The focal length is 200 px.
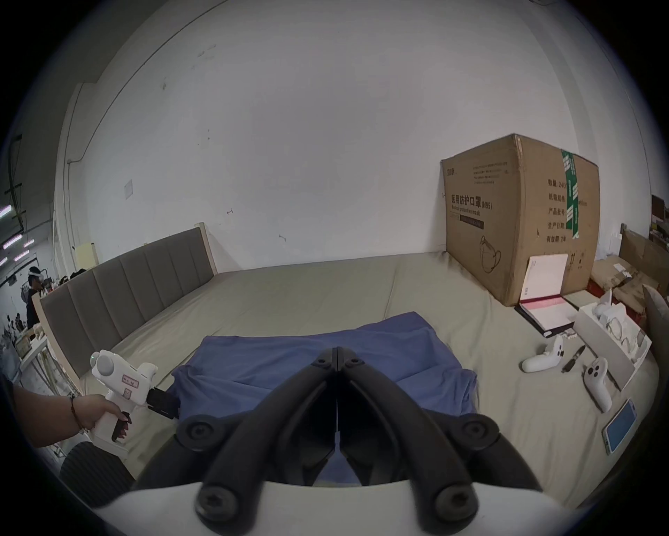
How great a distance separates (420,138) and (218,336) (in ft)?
4.034

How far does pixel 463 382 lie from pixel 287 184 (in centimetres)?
111.1

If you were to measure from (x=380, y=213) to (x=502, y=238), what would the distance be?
0.637 metres

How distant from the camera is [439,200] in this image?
0.918 metres

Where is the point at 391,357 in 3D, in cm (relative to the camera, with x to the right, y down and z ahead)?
(12.0, 18.8, 37.8)

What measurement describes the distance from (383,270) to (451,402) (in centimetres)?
63.5

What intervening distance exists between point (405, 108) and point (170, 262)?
152.6 centimetres

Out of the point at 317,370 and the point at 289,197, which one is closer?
the point at 317,370

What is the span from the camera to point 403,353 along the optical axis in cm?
37.6

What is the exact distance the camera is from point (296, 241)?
1.116 metres

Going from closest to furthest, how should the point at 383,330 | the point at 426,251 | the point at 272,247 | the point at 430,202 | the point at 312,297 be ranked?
the point at 383,330, the point at 312,297, the point at 430,202, the point at 426,251, the point at 272,247

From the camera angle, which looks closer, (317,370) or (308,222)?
(317,370)

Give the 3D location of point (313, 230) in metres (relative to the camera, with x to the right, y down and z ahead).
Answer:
(-0.117, -0.209, 1.080)

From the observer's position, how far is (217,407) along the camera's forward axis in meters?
0.286

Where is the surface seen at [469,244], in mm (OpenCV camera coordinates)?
(564, -101, 702)

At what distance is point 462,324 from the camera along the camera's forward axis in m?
0.426

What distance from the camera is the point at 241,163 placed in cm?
99.1

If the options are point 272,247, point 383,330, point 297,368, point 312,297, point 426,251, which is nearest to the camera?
point 297,368

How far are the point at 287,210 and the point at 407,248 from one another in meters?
0.698

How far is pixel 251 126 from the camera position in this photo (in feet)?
2.958

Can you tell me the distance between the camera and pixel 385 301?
605mm

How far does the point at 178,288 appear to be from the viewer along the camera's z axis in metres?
0.903

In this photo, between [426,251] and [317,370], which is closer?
[317,370]
